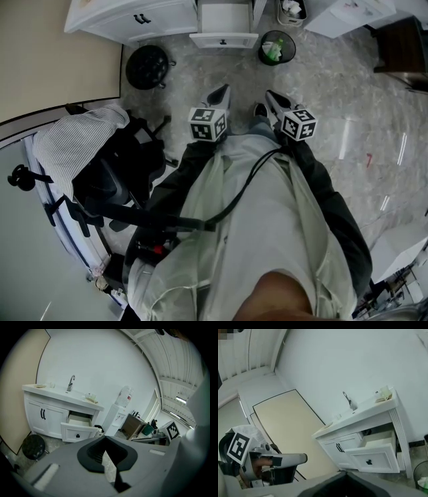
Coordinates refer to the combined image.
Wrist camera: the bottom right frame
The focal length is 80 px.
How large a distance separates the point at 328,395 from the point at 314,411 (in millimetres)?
533

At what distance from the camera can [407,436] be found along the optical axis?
0.589 metres

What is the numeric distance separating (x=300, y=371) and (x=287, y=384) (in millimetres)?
688

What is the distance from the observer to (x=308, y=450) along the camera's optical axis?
122.2cm

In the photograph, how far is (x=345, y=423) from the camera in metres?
0.578

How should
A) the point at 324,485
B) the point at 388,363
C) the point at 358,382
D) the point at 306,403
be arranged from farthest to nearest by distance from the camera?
the point at 306,403
the point at 358,382
the point at 388,363
the point at 324,485

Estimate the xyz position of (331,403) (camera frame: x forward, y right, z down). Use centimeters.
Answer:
(128.5, 12.5, -14.8)

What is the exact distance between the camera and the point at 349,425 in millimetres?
612

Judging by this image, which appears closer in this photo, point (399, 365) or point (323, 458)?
point (399, 365)

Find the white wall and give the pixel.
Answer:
(351,349)

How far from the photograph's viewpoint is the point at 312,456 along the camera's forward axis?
1176mm

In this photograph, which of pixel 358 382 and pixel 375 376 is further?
pixel 358 382

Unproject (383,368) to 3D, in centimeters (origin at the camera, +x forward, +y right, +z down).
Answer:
(63.6, 55.3, -47.7)

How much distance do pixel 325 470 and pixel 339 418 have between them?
0.871m

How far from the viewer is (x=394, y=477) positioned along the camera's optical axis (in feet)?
1.415

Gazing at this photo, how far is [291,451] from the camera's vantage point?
114.3 cm

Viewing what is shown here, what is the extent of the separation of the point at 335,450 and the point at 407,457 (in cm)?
75.4

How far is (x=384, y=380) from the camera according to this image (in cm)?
66.5
